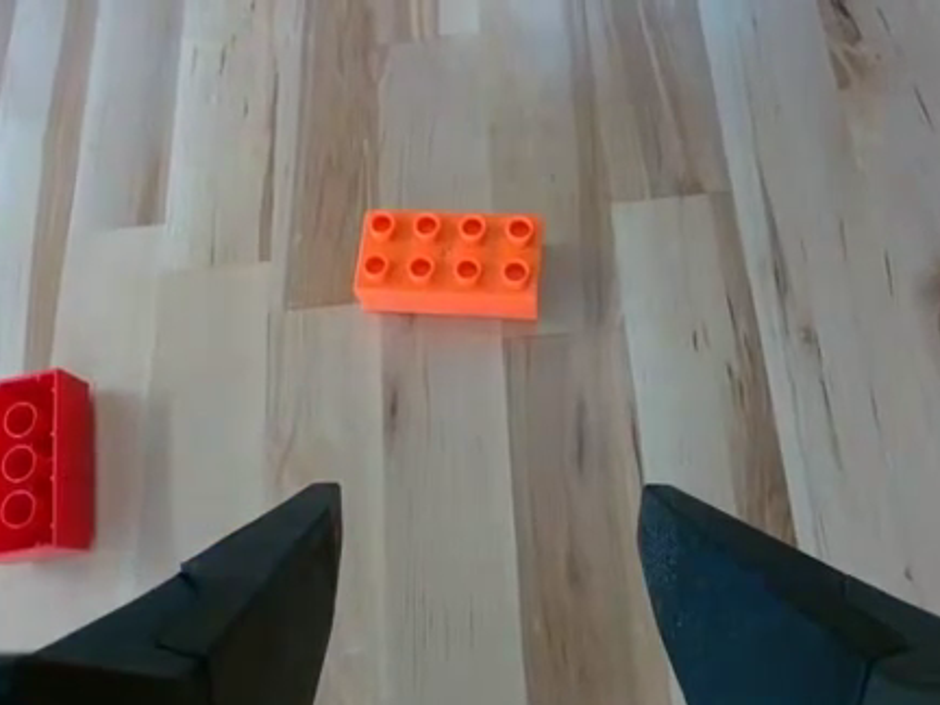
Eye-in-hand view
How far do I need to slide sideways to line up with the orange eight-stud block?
Left 0.7 centimeters.

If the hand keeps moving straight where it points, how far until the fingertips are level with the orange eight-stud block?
14.8 centimeters.

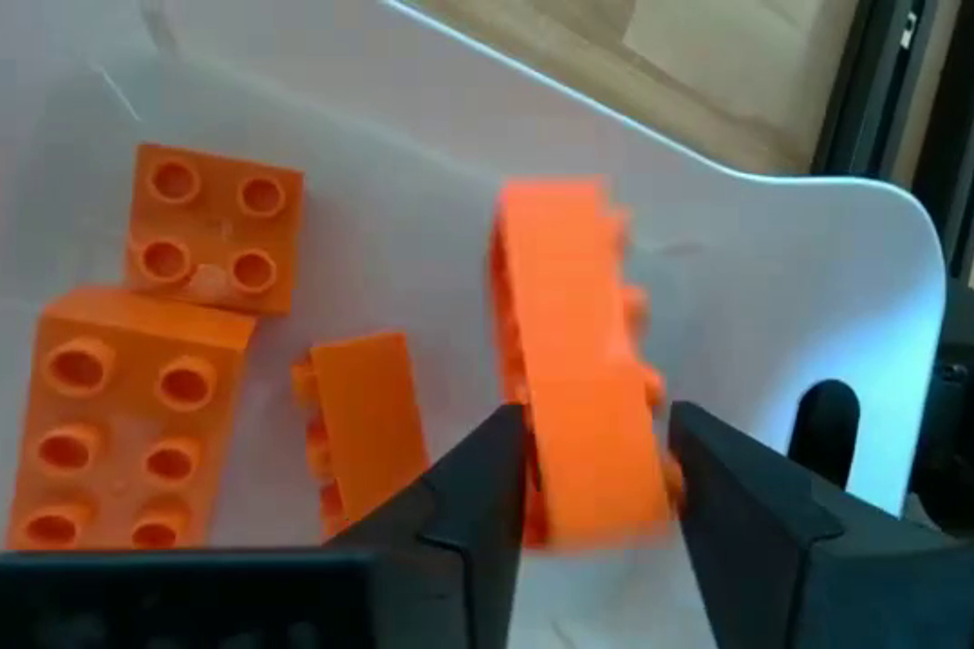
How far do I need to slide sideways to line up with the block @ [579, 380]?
Left 0.5 centimeters.

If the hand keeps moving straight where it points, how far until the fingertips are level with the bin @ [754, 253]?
7.0 centimeters.

